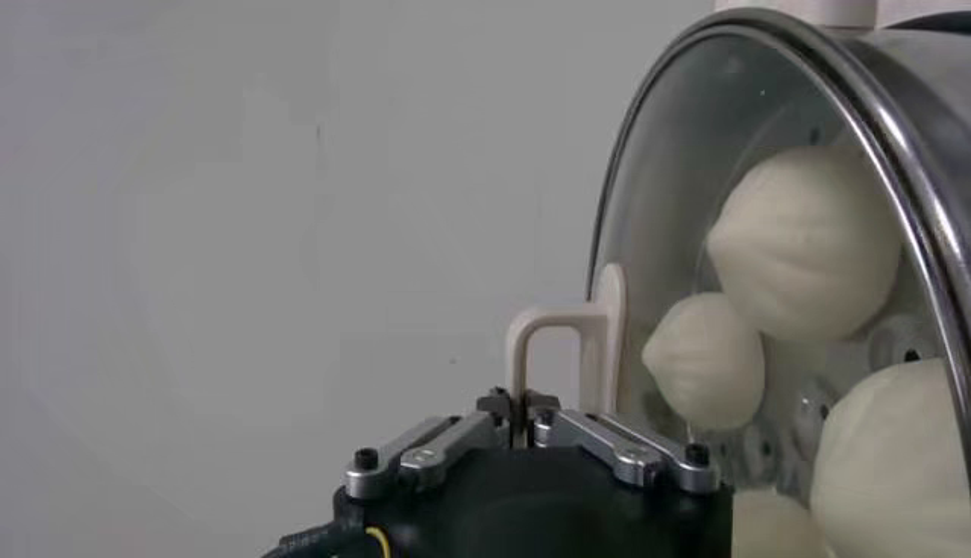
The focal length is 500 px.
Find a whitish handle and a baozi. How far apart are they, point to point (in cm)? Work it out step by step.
Whitish handle: at (598, 319), depth: about 23.5 cm
Baozi: at (703, 357), depth: about 25.7 cm
Difference in the image plane: about 6.3 cm
Depth difference = 25.7 - 23.5 = 2.2 cm
Distance = sqrt(difference in the image plane^2 + depth difference^2) = sqrt(6.3^2 + 2.2^2) = 6.7 cm
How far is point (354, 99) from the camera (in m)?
0.481
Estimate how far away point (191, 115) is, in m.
0.478
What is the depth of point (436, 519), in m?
0.140
